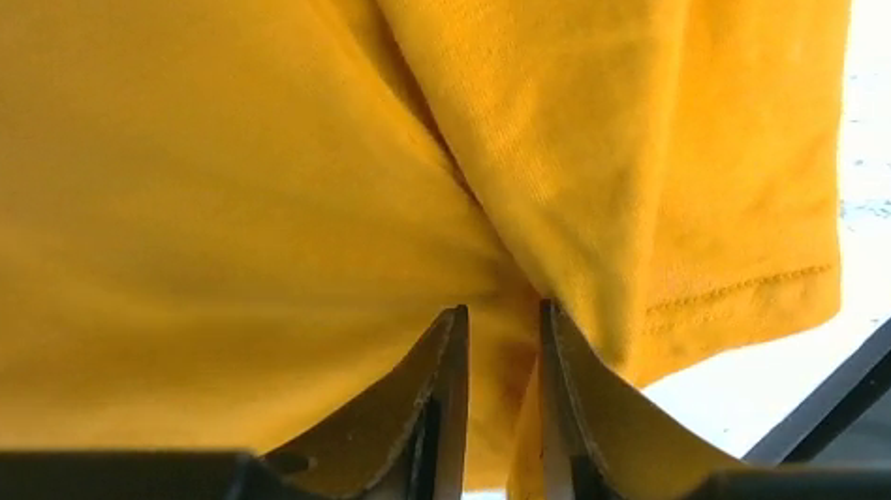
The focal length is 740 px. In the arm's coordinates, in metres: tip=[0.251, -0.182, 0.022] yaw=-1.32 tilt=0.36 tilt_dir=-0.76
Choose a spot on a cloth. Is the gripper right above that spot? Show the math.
Cloth: at (292, 62)
Going straight down, the gripper lands at: (488, 287)
Gap right in the image ≈ -0.030 m
Gap up in the image ≈ 0.055 m
Image right, in the arm's axes = (cos(yaw), sin(yaw)) = (cos(-1.32), sin(-1.32)) = (0.248, -0.969)
Image up, in the arm's axes = (-sin(yaw), cos(yaw)) = (0.969, 0.248)
Move = gap right * image right + gap up * image up = -0.030 * (0.248, -0.969) + 0.055 * (0.969, 0.248) = (0.046, 0.043) m
Goal = tip + move = (0.251, -0.182) + (0.046, 0.043) = (0.297, -0.139) m
Distance to move = sqrt(0.046^2 + 0.043^2) = 0.063 m
Lined up (within 0.02 m)? 0.063 >= 0.02, so no
